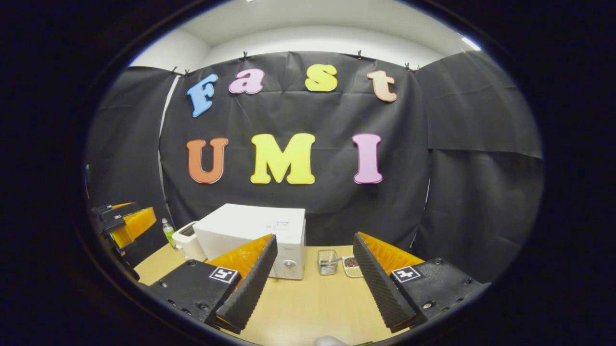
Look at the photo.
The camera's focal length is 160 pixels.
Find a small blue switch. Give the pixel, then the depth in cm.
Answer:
No small blue switch in view.
